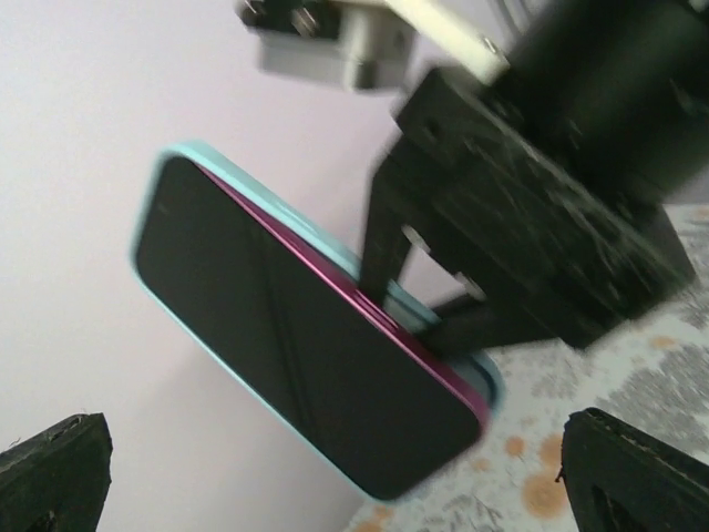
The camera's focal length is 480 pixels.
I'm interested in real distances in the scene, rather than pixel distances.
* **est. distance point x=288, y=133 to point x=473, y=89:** 14.1in
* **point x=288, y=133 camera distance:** 17.4in
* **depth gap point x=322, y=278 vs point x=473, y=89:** 2.0in
